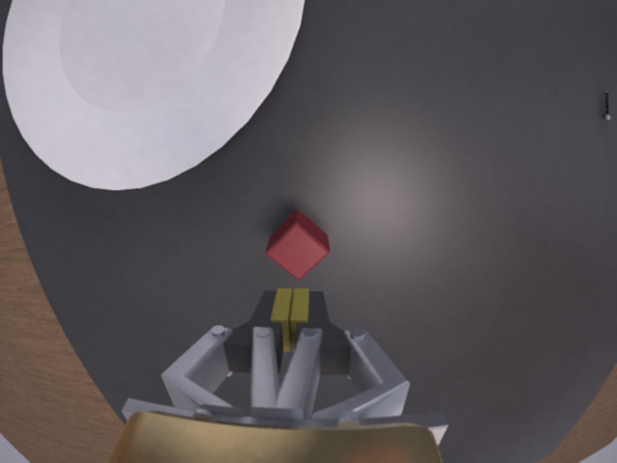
the surface at [474, 365] camera distance: 26.7 cm.
depth to the bolt located at [606, 108]: 16.4 cm.
depth of the block located at [298, 245]: 18.4 cm.
